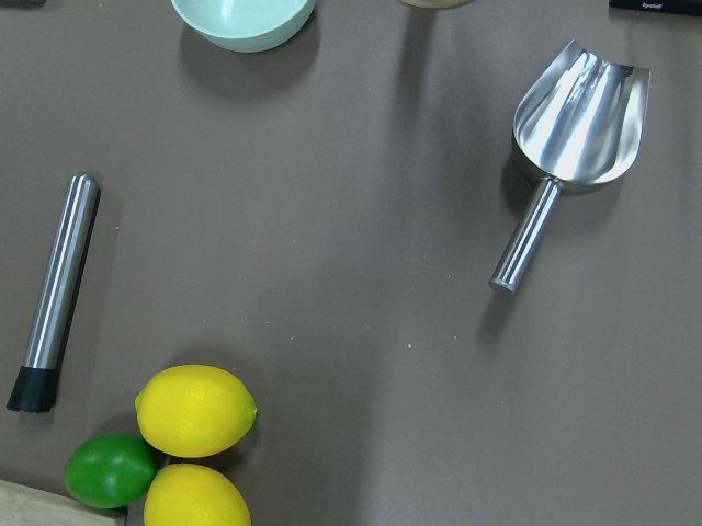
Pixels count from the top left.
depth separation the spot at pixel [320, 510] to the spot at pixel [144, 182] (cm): 6.8
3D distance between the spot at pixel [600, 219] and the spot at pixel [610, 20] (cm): 18.6
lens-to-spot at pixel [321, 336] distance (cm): 41.9
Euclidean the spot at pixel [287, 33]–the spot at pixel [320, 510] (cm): 39.7
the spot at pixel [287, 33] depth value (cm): 44.2
